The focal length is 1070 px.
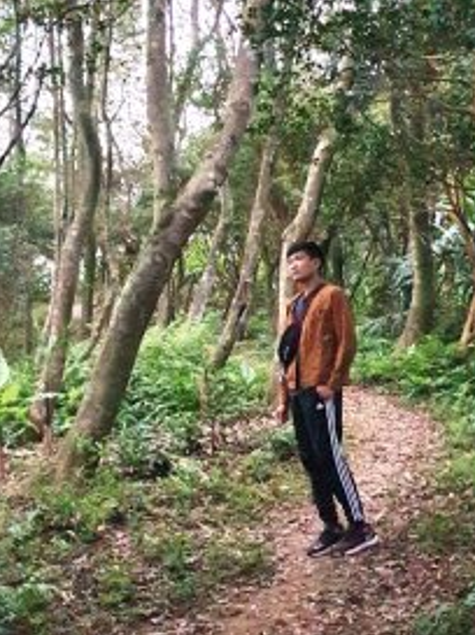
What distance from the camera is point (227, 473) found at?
10762 millimetres

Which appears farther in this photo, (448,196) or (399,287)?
(399,287)

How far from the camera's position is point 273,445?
1167cm

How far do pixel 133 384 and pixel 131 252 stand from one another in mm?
7842

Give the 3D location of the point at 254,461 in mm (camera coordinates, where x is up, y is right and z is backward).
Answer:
(-1497, 179, -11088)

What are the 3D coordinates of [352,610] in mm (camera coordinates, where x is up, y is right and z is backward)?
(-1862, 730, -6815)

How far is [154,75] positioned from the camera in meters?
11.9

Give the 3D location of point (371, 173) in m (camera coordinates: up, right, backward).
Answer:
(2.46, 2.27, -18.13)

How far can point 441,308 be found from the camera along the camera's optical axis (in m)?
22.9

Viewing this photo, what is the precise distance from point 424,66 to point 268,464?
4486 mm

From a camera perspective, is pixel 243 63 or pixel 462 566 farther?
pixel 243 63

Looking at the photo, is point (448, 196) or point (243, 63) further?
point (448, 196)

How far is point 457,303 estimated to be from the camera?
23.1 m

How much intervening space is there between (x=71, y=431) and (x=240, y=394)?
4.92m

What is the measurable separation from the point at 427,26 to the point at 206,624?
14.5 ft

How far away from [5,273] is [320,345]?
2239cm

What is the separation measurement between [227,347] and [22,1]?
28.3 ft

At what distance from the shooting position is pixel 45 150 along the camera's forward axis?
108 ft

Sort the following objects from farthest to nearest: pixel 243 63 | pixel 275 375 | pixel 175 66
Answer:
pixel 175 66 > pixel 275 375 > pixel 243 63

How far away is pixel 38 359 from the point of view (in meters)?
17.7

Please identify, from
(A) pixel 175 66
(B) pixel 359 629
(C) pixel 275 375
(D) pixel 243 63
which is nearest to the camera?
(B) pixel 359 629

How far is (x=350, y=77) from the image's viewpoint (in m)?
8.84

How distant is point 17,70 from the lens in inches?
297
